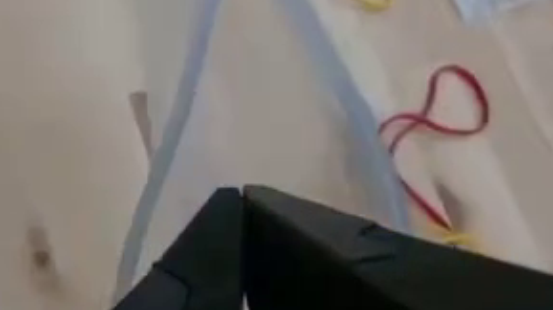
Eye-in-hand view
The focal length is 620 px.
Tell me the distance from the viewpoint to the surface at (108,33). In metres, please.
0.251 metres
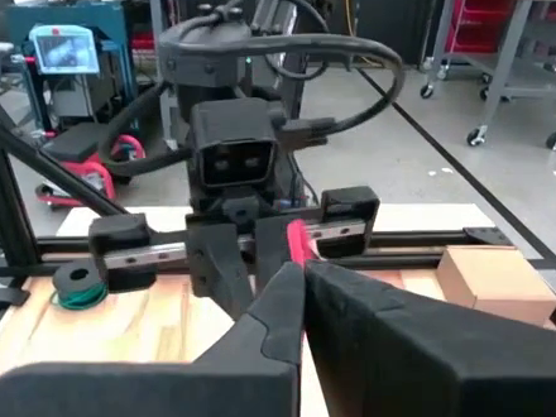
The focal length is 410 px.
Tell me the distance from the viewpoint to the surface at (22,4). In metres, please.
1.949 metres
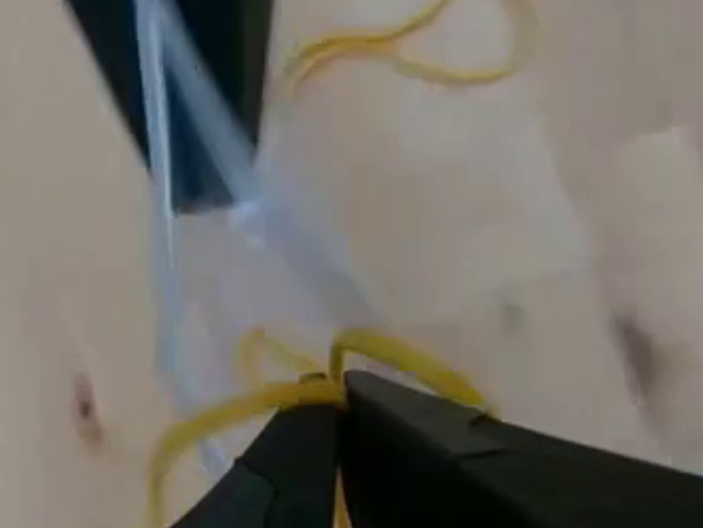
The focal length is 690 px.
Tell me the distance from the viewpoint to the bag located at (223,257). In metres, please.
0.243 metres
